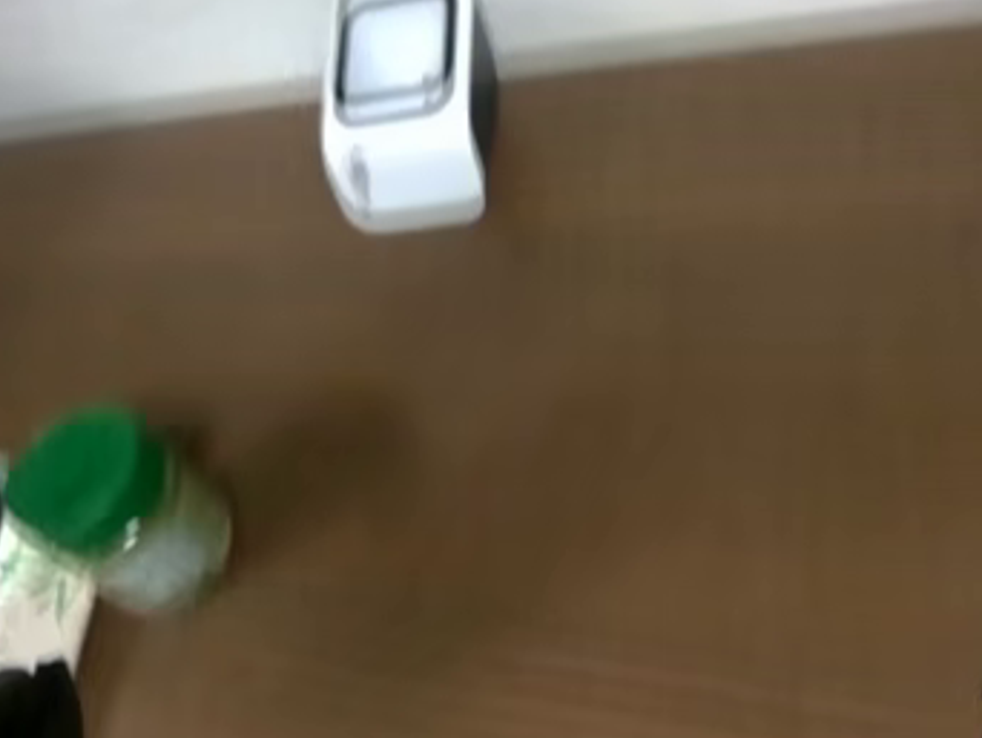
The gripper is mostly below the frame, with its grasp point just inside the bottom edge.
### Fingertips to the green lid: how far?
The gap is 34.3 centimetres.

